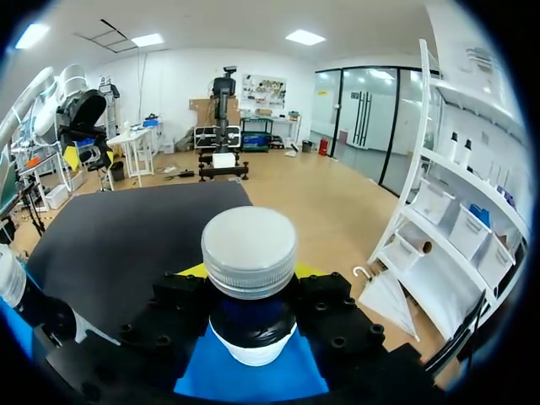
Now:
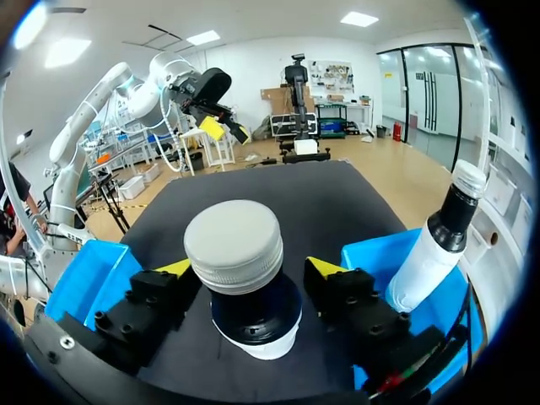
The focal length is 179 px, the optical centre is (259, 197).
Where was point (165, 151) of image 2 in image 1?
[89, 158]
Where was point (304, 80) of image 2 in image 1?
[230, 93]
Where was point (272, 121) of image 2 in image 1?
[196, 132]
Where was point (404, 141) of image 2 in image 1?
[330, 155]
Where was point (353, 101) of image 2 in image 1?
[282, 116]
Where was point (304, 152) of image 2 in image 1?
[221, 165]
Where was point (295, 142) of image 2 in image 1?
[213, 155]
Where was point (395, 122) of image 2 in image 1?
[322, 138]
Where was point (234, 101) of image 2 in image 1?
[162, 110]
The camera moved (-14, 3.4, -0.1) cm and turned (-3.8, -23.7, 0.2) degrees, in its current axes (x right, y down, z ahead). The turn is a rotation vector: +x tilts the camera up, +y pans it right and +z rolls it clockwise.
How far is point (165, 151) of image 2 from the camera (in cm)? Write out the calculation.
Same point in image 1: (89, 158)
Lens distortion: too large to triangulate
Depth ≈ 240.6 cm
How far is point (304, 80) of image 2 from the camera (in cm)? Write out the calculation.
Same point in image 1: (230, 93)
Lens distortion: too large to triangulate
Depth ≈ 189.8 cm
